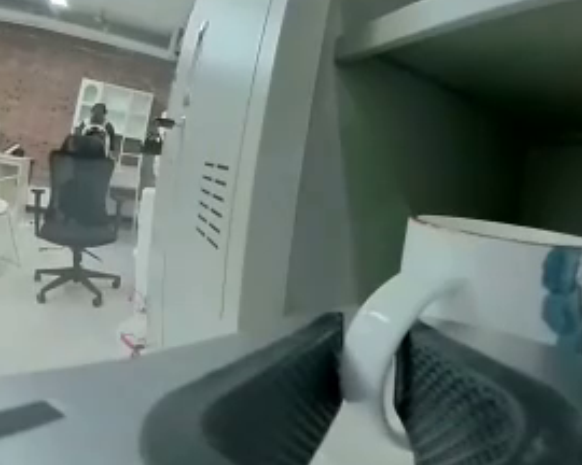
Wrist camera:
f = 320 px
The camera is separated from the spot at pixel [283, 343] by 93mm.
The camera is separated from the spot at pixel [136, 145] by 4323mm.
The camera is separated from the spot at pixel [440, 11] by 126mm.
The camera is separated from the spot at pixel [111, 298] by 2380mm.
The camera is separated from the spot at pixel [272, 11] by 178mm.
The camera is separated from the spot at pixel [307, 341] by 95mm.
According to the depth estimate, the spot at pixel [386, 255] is 272mm from the camera.
